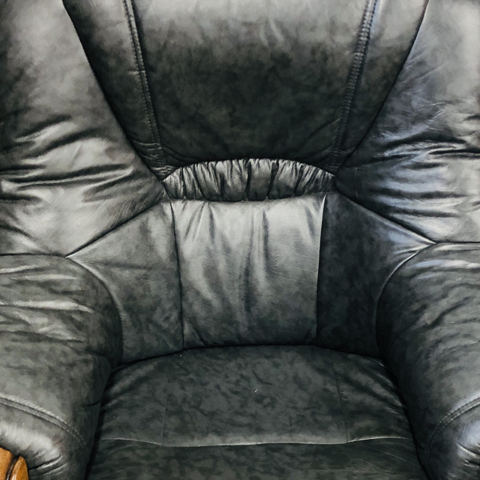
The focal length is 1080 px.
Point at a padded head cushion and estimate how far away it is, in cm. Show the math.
Position in the image: (243, 27)
Edges: (73, 21), (413, 38)
Apparent size = sqrt((413 - 73)**2 + (38 - 21)**2) = 340 px
Real size ~ 50.7 cm
Distance = focal length * real size / apparent size = 1080 * 50.7 / 340 = 161.0 cm
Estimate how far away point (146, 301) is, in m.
1.755
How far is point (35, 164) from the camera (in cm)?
164.9
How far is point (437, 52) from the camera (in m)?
1.630
